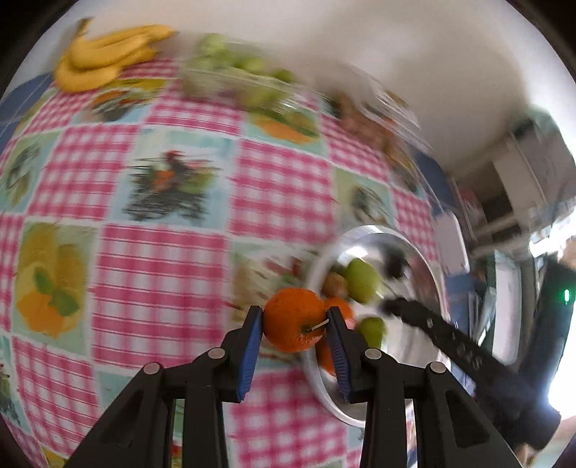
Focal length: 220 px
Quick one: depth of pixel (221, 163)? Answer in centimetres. Approximately 20.8 cm.
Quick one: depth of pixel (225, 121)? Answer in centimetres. Approximately 22.3 cm.
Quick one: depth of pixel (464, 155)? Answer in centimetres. Approximately 45.6 cm.
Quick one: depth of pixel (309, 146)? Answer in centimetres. Approximately 26.7 cm.
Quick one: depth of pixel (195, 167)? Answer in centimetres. Approximately 19.5 cm.
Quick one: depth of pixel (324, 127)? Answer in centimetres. Approximately 30.4 cm.
